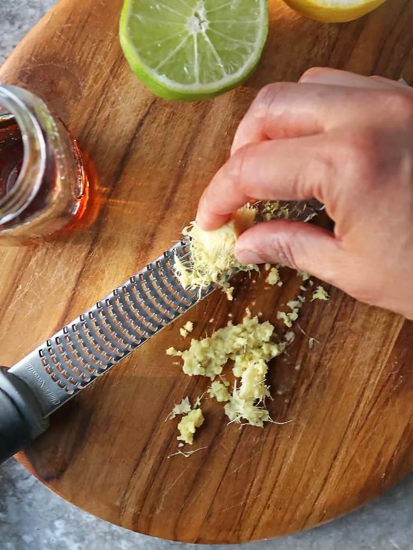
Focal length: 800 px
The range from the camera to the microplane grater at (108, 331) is 37.5 cm.
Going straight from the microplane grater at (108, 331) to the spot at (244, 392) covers 7.1 cm.
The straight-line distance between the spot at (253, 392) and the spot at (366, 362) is 5.7 cm.
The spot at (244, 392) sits 38.1 cm from the camera.
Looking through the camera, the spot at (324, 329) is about 38.9 cm away.
